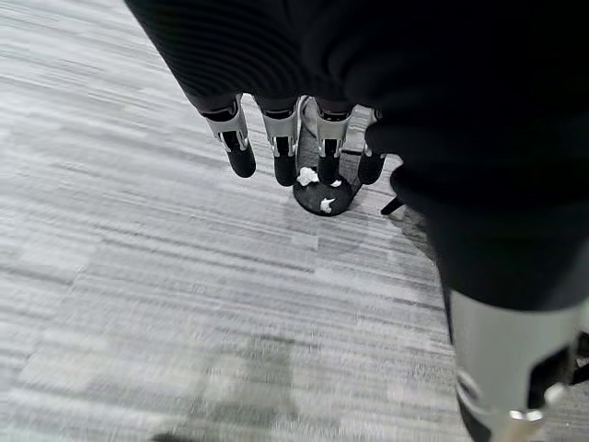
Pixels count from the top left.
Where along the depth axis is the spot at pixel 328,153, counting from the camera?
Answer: In camera coordinates, the spot at pixel 328,153 has a depth of 0.185 m.
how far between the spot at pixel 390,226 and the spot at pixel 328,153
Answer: Straight-line distance, the spot at pixel 390,226 to the spot at pixel 328,153: 0.542 m.
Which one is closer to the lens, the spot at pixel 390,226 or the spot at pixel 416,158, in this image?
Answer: Comparing the spot at pixel 390,226 with the spot at pixel 416,158, the nearer to the camera is the spot at pixel 416,158.
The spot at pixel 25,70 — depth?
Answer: The camera is separated from the spot at pixel 25,70 by 0.722 m.
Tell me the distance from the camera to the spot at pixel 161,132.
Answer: The spot at pixel 161,132 appears at a camera distance of 0.704 m.
